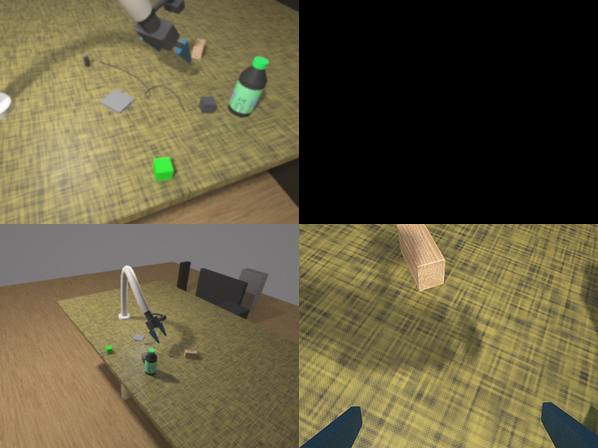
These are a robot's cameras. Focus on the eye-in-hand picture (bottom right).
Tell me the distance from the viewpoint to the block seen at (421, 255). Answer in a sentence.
The block seen at (421, 255) is at a depth of 21.6cm.
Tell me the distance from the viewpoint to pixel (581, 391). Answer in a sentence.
Pixel (581, 391) is at a depth of 20.7cm.
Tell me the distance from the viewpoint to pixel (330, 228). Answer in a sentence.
Pixel (330, 228) is at a depth of 28.0cm.
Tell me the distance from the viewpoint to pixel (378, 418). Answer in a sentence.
Pixel (378, 418) is at a depth of 18.4cm.
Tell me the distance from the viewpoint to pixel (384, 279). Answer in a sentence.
Pixel (384, 279) is at a depth of 25.0cm.
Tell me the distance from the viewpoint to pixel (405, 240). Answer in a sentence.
Pixel (405, 240) is at a depth of 22.4cm.
